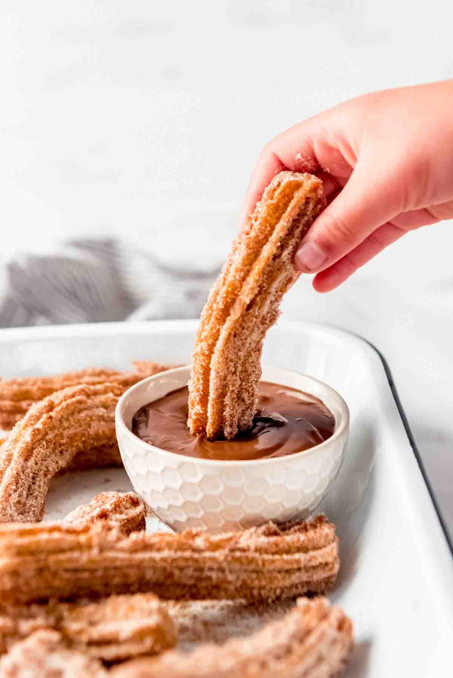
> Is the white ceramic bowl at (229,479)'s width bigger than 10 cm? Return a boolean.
False
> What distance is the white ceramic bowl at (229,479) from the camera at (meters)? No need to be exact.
Approximately 0.41 m.
